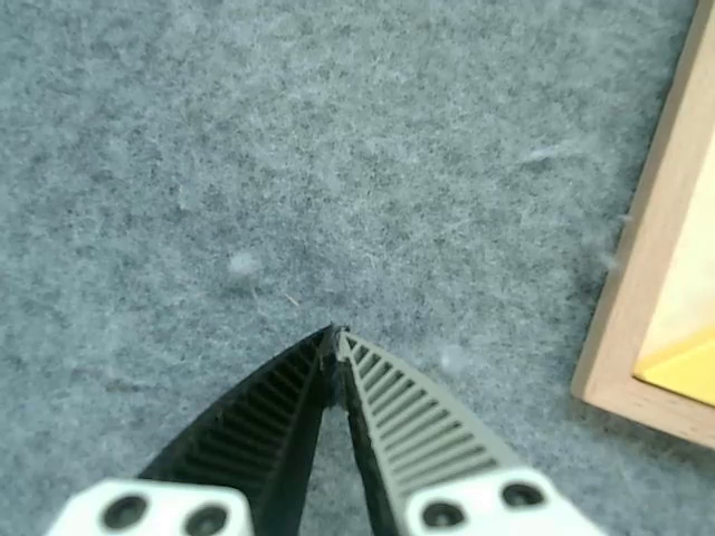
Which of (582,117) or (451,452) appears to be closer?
(451,452)

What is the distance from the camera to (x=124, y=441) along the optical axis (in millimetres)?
129

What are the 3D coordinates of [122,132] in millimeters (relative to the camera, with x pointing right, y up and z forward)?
(-62, 36, 134)

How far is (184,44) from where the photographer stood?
5.29 inches

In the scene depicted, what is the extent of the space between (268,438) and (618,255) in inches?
3.78

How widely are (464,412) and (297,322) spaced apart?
5.2 cm

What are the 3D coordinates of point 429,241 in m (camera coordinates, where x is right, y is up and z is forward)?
(0.019, 0.007, 0.131)

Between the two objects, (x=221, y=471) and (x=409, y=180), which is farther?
(x=409, y=180)

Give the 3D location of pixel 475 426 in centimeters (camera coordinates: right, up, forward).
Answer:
(2.1, -2.8, 9.1)

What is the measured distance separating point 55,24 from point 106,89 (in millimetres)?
24

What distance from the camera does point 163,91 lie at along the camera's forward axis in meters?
0.13

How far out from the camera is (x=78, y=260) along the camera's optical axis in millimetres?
133

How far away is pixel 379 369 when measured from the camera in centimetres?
11.0

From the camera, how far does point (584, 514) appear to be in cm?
12.7

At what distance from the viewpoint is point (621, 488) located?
0.13 meters

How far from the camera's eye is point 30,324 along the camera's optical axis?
132 millimetres

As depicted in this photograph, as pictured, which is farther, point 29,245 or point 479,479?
point 29,245

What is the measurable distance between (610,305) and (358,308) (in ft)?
0.20

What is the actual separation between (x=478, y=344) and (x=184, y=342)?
76mm

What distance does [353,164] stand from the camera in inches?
5.19

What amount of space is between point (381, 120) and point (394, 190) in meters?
0.02
